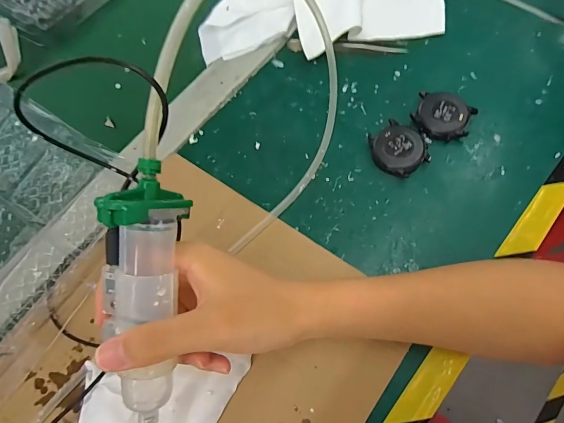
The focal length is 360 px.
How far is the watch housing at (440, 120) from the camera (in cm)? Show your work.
Edges: (410, 114), (476, 114)
Physical span ~ 5.9 cm
Apparent span = 476 - 410 = 66 px
Depth = focal length * physical span / apparent span = 360 * 5.9 / 66 = 32.2 cm
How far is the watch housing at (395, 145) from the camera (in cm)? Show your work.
Edges: (383, 128), (414, 171)
Physical span ~ 4.6 cm
Apparent span = sqrt((414 - 383)**2 + (171 - 128)**2) = 53 px
Depth = focal length * physical span / apparent span = 360 * 4.6 / 53 = 31.2 cm
